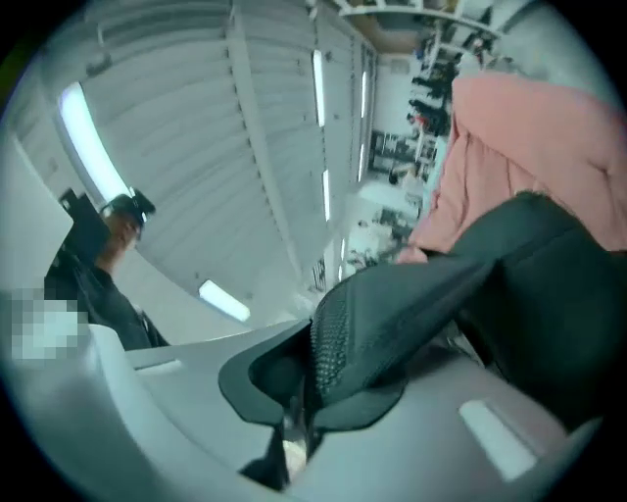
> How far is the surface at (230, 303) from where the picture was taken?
approximately 2.00 m
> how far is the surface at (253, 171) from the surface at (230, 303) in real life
approximately 2.04 m
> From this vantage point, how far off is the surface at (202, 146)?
approximately 1.25 m
